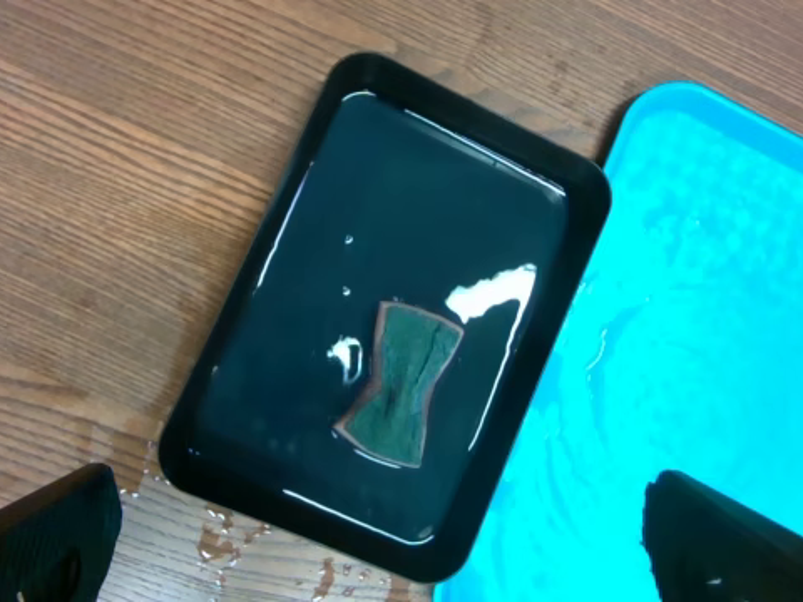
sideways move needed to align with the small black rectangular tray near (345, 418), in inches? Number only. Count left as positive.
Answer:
+0.9
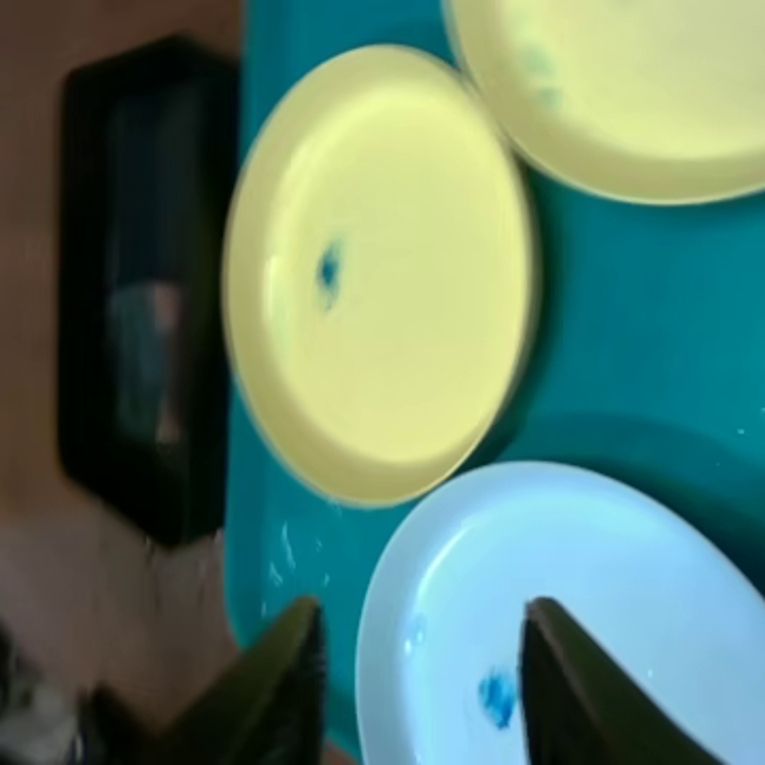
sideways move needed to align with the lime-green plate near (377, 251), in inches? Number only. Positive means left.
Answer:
+0.8
